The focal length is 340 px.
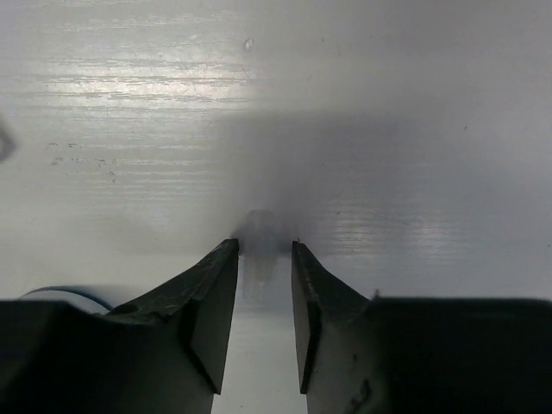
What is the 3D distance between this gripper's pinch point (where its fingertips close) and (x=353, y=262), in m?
0.041

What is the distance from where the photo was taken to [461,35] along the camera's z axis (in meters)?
0.115

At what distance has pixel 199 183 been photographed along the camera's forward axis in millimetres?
137

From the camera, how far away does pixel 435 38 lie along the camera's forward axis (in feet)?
0.379

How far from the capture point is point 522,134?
0.129 metres

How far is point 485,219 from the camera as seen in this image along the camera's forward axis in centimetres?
14.3

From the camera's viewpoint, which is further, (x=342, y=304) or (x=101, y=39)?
(x=101, y=39)

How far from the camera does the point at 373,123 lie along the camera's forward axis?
12.7cm

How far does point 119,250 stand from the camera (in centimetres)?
14.9

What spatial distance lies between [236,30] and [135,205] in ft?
0.258

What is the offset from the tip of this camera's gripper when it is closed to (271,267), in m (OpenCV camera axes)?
(0.004, 0.009, 0.003)

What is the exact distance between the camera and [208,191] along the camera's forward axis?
0.452 feet

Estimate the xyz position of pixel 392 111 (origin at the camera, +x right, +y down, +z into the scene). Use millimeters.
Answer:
(43, -37, 125)

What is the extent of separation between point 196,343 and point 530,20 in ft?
0.479

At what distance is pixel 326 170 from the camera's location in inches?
5.29

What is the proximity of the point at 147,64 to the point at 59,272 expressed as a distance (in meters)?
0.102

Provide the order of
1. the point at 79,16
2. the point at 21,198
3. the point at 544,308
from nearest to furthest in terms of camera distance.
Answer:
the point at 544,308, the point at 79,16, the point at 21,198

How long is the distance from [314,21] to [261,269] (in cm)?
10.1

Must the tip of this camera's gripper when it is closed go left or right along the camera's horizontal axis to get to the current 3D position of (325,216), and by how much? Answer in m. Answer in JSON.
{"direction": "right", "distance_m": 0.027}

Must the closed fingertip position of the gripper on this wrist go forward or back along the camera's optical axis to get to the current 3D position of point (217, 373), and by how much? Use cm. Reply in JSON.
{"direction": "back", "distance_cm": 3.9}

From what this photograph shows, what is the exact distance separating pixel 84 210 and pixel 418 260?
0.146 metres

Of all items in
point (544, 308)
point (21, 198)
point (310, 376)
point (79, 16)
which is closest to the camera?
point (544, 308)

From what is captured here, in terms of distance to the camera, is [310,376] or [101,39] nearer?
[310,376]

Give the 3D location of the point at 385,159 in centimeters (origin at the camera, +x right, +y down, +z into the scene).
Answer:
(4.3, -2.0, 13.3)

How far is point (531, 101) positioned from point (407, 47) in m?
0.052

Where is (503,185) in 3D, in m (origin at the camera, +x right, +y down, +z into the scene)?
(0.093, -0.010, 0.137)

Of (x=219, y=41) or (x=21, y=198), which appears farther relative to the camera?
(x=21, y=198)
